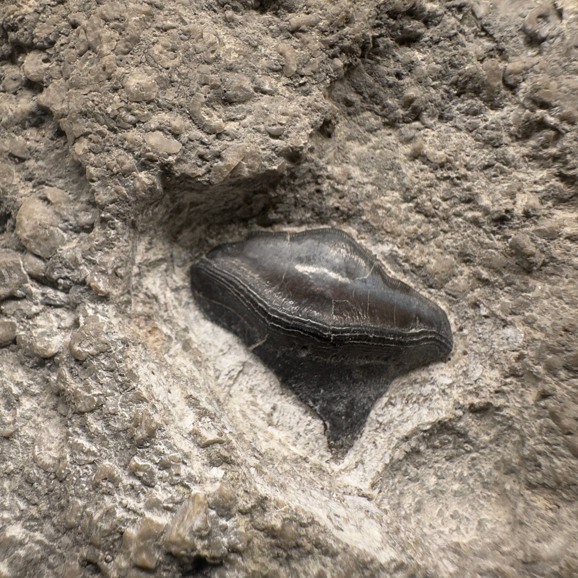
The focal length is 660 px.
what is distance of the dark fossil tooth at (322, 319) to the camera
[millimeters]

76 millimetres

